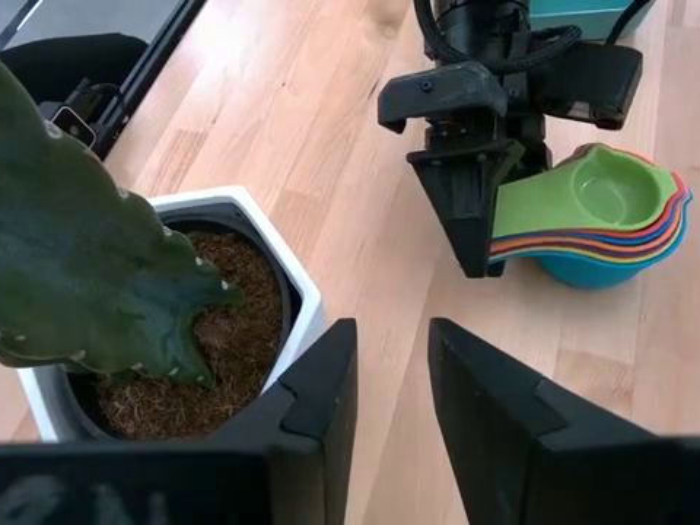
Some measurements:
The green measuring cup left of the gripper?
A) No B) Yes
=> A
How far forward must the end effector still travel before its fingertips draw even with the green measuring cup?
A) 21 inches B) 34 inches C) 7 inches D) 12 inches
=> C
